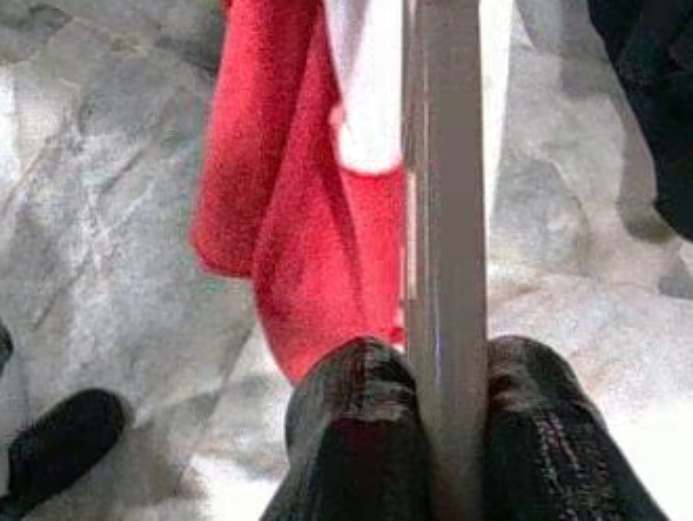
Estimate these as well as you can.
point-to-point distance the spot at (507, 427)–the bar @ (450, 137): 35 millimeters.
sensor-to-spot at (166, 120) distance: 959 millimeters.
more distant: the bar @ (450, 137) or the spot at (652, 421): The spot at (652, 421).
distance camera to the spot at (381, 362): 84 millimeters.
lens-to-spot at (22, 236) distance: 894 millimeters.
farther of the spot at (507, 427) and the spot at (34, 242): The spot at (34, 242).
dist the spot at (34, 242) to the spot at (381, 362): 871 millimeters.
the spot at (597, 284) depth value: 907 millimeters.
